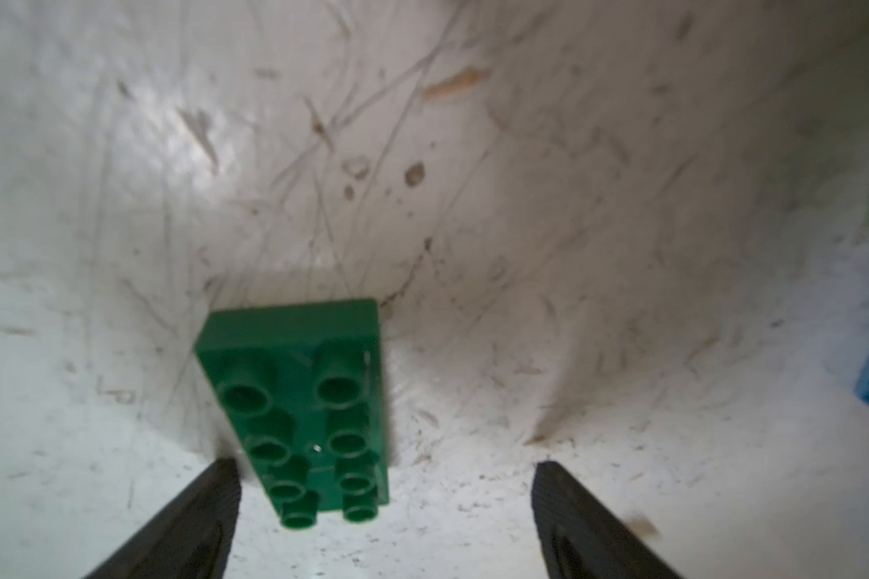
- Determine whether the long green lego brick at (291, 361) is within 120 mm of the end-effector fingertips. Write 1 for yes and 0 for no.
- 1
